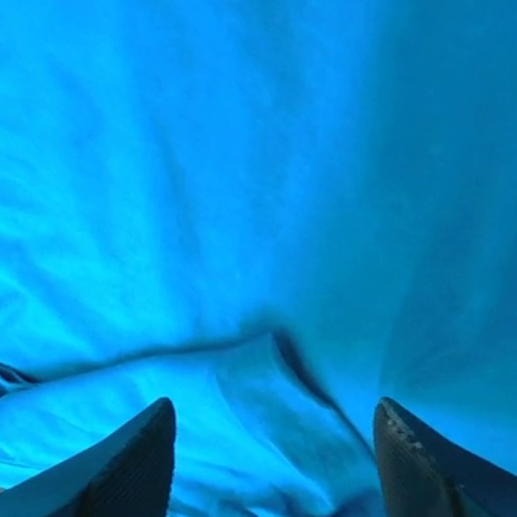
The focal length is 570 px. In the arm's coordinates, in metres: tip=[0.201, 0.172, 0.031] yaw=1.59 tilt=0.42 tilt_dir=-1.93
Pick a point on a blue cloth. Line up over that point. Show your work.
Blue cloth: pixel (287, 428)
Where the gripper would land: (292, 383)
Offset right in the picture ≈ 0.000 m
Offset up in the picture ≈ -0.016 m
Picture right, in the arm's axes = (cos(yaw), sin(yaw)) = (cos(1.59), sin(1.59)) = (-0.019, 1.000)
Picture up, in the arm's axes = (-sin(yaw), cos(yaw)) = (-1.000, -0.019)
Move = offset right × picture right + offset up × picture up = 0.000 × (-0.019, 1.000) + (-0.016) × (-1.000, -0.019) = (0.016, 0.000) m
Target = tip + move = (0.201, 0.172) + (0.016, 0.000) = (0.217, 0.172) m
Distance to move = √(0.016² + 0.000²) = 0.016 m
Lined up before moving (within 0.02 m)? 0.016 < 0.02, so yes
